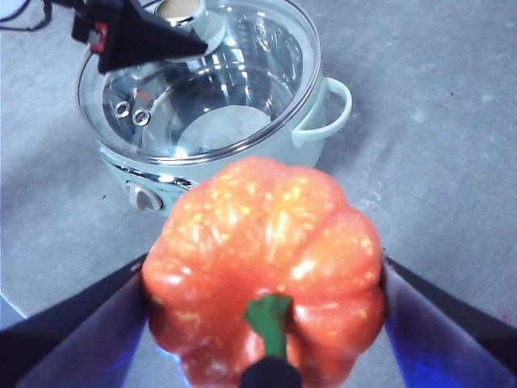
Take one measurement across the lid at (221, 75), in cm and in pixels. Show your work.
Physical size ~ 23.0 cm
Opposite edges: (97, 134), (316, 31)
Apparent size = sqrt((316 - 97)**2 + (134 - 31)**2) = 242 px
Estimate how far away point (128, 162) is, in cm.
32.4
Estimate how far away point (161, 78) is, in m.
0.46
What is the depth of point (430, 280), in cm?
36.0
